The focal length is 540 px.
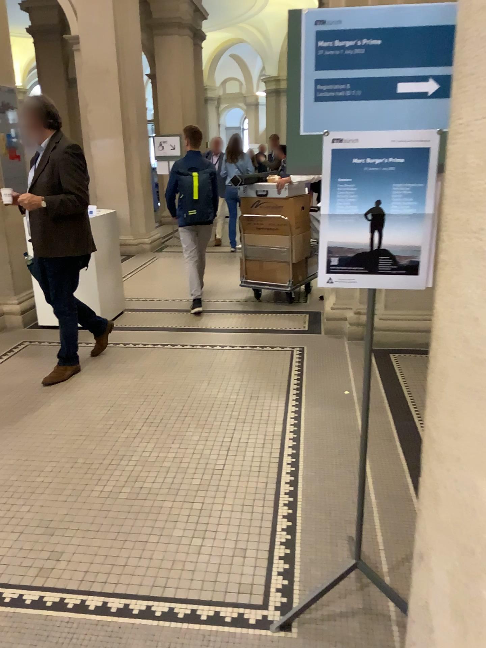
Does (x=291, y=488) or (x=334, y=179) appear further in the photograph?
(x=291, y=488)

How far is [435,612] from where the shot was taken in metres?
0.86

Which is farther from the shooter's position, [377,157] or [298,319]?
[298,319]

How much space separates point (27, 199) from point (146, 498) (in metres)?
2.27

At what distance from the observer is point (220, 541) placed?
214 centimetres

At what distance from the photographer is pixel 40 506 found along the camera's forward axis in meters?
2.38

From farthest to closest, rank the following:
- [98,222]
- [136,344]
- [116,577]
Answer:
[98,222] > [136,344] > [116,577]

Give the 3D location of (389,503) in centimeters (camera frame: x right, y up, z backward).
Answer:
(63, -78, -231)

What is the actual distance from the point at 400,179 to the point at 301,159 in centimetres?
27

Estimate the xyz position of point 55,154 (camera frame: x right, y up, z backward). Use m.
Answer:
(-1.19, 1.06, -3.40)

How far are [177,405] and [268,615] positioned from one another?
168 centimetres

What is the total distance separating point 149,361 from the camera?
4.03 m

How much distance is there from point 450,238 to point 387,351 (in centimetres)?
342

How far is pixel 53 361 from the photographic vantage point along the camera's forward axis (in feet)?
13.5

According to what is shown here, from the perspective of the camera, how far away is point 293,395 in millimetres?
3432

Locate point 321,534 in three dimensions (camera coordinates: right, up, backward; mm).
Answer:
(313, -857, -2178)

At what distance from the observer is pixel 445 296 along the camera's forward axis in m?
0.82

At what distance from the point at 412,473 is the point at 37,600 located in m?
1.69

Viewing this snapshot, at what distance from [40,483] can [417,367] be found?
2616 mm

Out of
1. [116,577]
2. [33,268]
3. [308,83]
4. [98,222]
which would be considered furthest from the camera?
[98,222]

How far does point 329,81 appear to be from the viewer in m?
1.39

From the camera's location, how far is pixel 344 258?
4.94 ft

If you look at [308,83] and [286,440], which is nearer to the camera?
[308,83]
